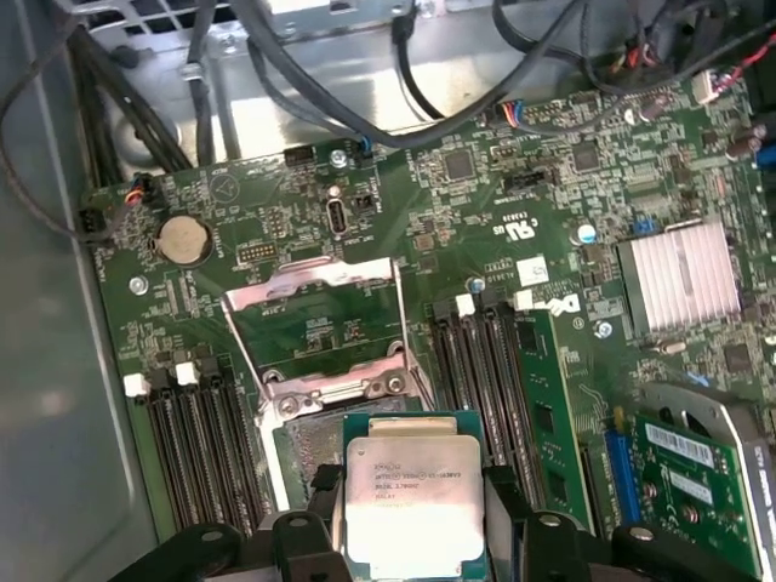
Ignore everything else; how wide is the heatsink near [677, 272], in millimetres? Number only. 48
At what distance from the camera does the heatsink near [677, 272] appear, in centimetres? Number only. 20.9
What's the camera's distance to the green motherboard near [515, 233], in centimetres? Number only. 21.5
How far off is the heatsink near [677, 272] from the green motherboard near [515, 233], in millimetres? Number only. 72
